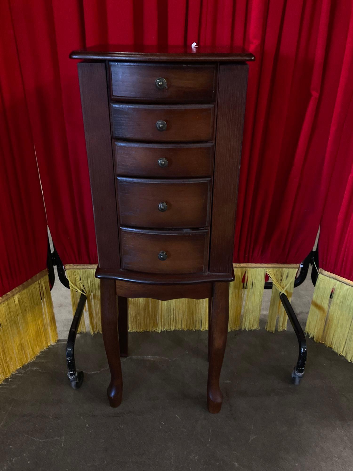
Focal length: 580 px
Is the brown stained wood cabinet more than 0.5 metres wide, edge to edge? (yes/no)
no

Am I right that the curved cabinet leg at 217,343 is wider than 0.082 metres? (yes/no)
no

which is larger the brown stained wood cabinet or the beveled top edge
brown stained wood cabinet

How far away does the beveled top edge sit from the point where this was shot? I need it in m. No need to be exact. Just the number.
1.3

